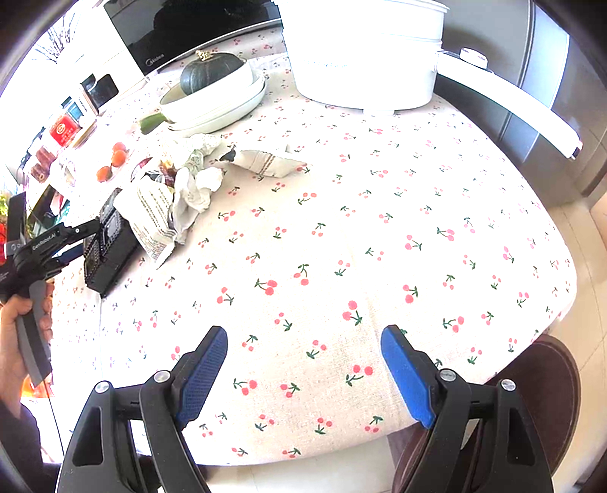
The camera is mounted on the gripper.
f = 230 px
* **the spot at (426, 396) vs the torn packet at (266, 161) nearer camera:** the spot at (426, 396)
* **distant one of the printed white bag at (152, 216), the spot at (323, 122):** the spot at (323, 122)
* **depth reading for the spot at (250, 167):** 20.8 cm
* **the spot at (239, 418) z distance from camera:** 13.5 cm
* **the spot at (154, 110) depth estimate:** 34.8 cm
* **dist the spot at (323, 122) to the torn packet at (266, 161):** 11.9 cm
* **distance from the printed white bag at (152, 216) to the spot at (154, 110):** 37.9 cm
